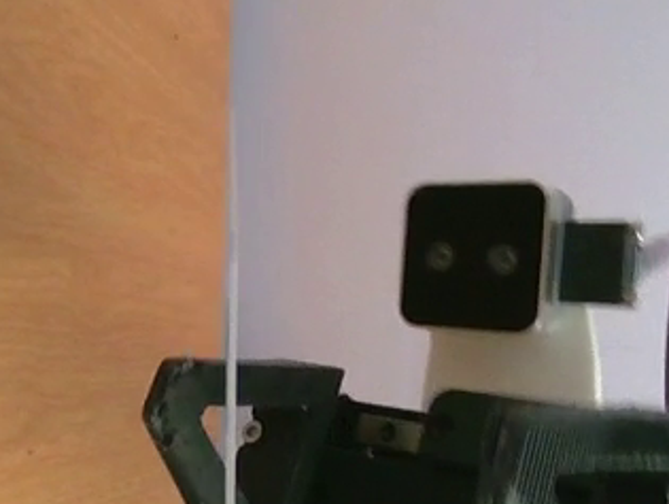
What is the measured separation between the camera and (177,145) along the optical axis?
0.638 meters

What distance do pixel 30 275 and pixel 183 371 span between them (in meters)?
0.282

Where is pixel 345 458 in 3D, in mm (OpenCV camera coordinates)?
(3, 57, 228)

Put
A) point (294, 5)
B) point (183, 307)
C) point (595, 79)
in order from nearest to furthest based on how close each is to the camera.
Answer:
1. point (183, 307)
2. point (595, 79)
3. point (294, 5)

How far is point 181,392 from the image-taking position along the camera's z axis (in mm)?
176

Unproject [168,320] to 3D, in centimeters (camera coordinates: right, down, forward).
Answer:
(-12.5, 5.2, 61.8)

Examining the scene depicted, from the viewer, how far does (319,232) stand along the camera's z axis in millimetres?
774

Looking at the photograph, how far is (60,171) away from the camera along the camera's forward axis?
0.461m

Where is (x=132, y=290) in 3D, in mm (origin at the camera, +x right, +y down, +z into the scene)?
(-137, 26, 553)

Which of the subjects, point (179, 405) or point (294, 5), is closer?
point (179, 405)

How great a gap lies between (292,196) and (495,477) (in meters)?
0.659

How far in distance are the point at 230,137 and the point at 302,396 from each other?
1.900ft

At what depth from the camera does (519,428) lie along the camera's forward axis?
135 mm

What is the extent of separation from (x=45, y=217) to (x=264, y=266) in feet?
1.140

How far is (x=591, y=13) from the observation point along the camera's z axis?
763mm

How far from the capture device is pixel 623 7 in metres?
0.759

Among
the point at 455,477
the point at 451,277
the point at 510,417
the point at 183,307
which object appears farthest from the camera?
the point at 183,307

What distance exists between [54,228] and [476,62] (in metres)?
0.452

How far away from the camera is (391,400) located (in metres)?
0.744

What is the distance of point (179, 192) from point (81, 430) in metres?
0.225

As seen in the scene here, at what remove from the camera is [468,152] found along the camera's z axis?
0.765 metres

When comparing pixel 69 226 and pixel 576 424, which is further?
pixel 69 226

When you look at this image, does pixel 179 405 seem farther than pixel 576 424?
Yes
